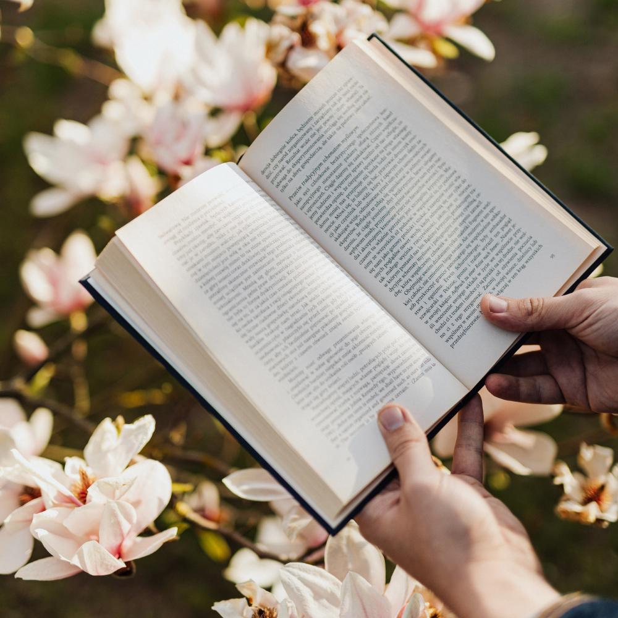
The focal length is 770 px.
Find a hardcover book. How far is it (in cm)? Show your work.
Location: (342, 273)
Opposite edges: (183, 380), (513, 162)
Apparent size = √((513 − 183)² + (380 − 162)²) = 396 px
True size ≈ 25.4 cm
Depth = focal length × true size ÷ apparent size = 770 × 25.4 ÷ 396 = 49.4 cm
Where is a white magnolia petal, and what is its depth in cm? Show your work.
Location: (148, 491)
Opposite edges: (138, 534), (151, 459)
Apparent size = √((151 − 138)² + (534 − 459)²) = 76 px
True size ≈ 4.5 cm
Depth = focal length × true size ÷ apparent size = 770 × 4.5 ÷ 76 = 45.6 cm
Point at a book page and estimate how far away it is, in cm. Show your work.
Location: (410, 210)
Opposite edges: (292, 101), (516, 334)
Apparent size = √((516 − 292)² + (334 − 101)²) = 323 px
True size ≈ 21.5 cm
Depth = focal length × true size ÷ apparent size = 770 × 21.5 ÷ 323 = 51.3 cm
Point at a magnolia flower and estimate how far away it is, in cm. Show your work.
Location: (507, 435)
Opposite edges: (440, 431), (552, 438)
Apparent size = √((552 − 440)² + (438 − 431)²) = 112 px
True size ≈ 8.0 cm
Depth = focal length × true size ÷ apparent size = 770 × 8.0 ÷ 112 = 55.0 cm
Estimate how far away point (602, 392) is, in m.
0.513
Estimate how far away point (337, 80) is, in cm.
51.5
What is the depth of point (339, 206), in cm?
50.9
